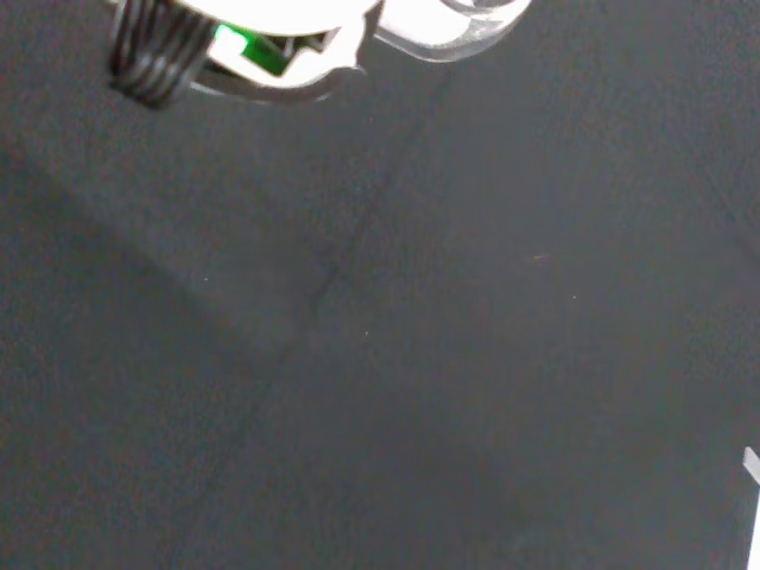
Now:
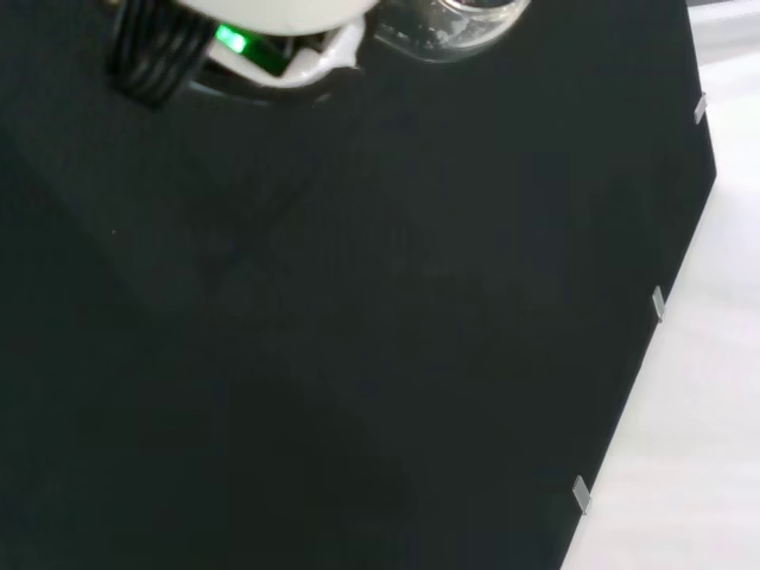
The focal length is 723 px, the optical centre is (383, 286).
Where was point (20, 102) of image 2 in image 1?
[91, 174]
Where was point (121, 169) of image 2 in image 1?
[199, 218]
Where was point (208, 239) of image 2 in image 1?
[296, 270]
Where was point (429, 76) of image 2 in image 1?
[482, 64]
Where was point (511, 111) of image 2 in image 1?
[576, 80]
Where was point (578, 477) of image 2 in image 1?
[748, 450]
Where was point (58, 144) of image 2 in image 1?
[135, 206]
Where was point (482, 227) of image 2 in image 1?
[575, 204]
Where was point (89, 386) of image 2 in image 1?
[213, 435]
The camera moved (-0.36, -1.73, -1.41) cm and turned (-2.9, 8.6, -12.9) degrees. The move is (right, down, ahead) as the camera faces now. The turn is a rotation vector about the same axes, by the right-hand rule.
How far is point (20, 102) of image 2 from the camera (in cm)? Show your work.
Match in image 1: (91, 174)
Lens distortion: small
With the camera's turn undone = (91, 174) rotated by (2.9, -8.6, 12.9) degrees = (-7, 46)
Disparity in y = 46 - 102 = -56 px
Pixels from centre = 46 - 286 = -240 px
Depth = (focal length * move down - pixels from centre * move ahead) / disparity = (723 * (-1.73) - (-240) * (-1.41)) / (-56) = (-1250.79 - 338.4) / (-56) = -1589.19 / (-56) = 28.4 cm
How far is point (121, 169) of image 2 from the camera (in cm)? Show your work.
Match in image 1: (199, 218)
Lens distortion: small
With the camera's turn undone = (199, 218) rotated by (2.9, -8.6, 12.9) degrees = (103, 122)
Disparity in y = 122 - 169 = -47 px
Pixels from centre = 122 - 286 = -164 px
Depth = (focal length * move down - pixels from centre * move ahead) / disparity = (723 * (-1.73) - (-164) * (-1.41)) / (-47) = (-1250.79 - 231.24) / (-47) = -1482.03 / (-47) = 31.5 cm
